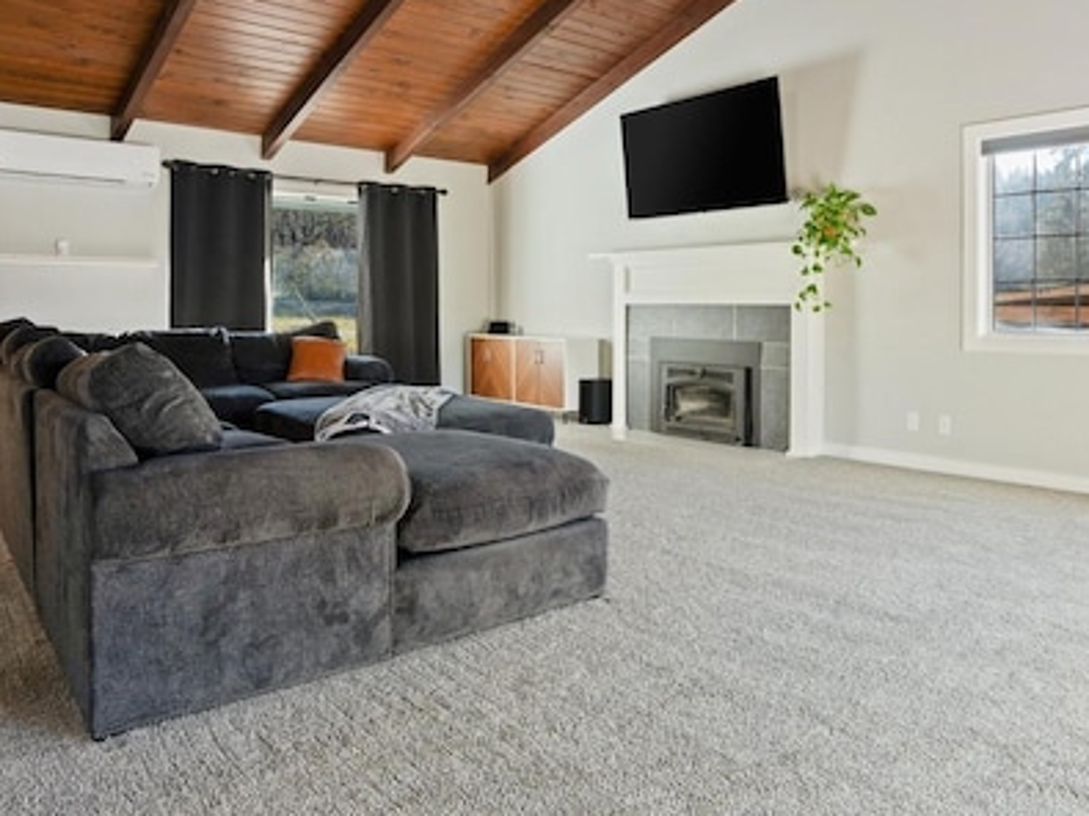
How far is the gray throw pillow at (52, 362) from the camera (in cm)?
281.8
